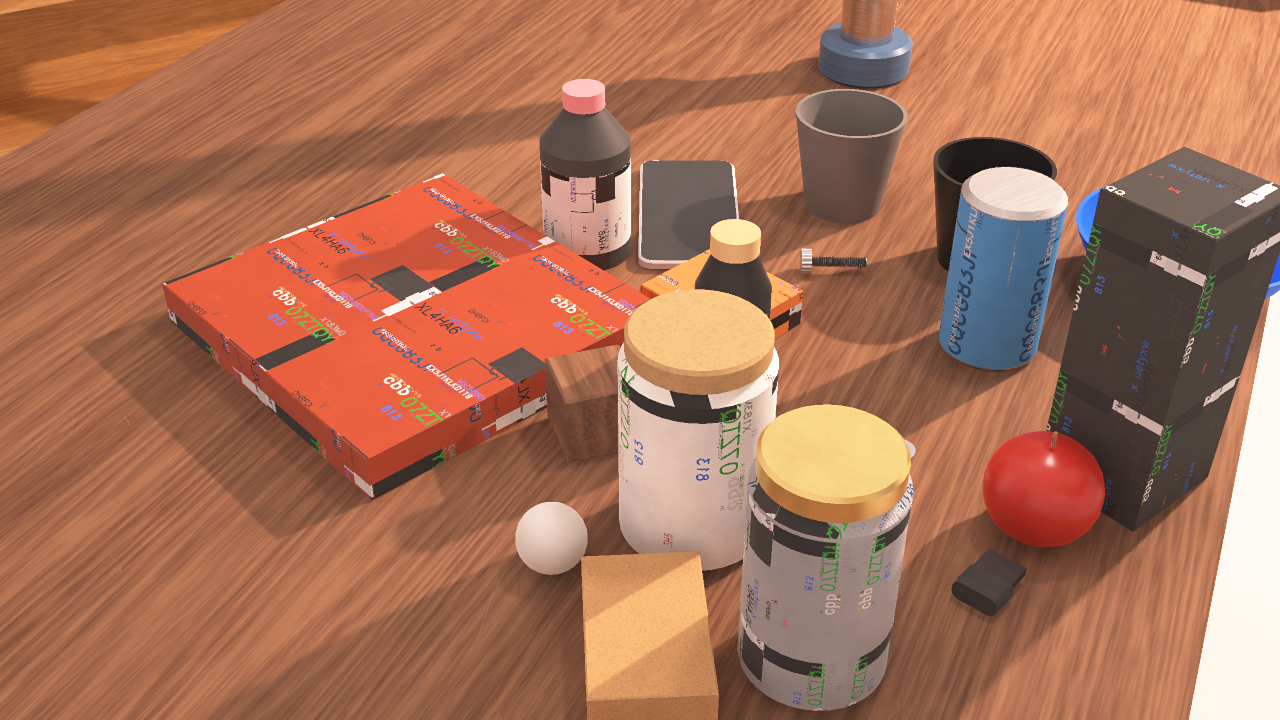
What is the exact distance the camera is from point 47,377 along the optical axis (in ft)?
2.992

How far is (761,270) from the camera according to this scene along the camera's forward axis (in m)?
0.830

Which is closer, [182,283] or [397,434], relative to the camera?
[397,434]

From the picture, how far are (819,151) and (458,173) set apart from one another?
0.303 m

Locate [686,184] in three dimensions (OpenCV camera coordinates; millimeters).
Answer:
(37, -141, 1109)

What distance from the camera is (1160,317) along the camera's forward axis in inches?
28.38

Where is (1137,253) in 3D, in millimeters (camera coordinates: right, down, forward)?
(259, -55, 717)

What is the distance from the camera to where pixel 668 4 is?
144.1 cm

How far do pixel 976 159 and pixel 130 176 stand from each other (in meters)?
0.680

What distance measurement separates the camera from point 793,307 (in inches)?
37.28

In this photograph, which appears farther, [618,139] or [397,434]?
[618,139]

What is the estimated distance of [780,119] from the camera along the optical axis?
1.223 m

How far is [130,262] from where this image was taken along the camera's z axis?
102.8 cm

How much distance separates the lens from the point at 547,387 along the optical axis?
0.859m

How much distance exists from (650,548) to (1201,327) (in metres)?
0.314

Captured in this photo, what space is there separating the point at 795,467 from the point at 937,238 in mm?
448

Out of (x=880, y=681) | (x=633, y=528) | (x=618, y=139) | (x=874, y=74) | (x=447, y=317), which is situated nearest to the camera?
(x=880, y=681)
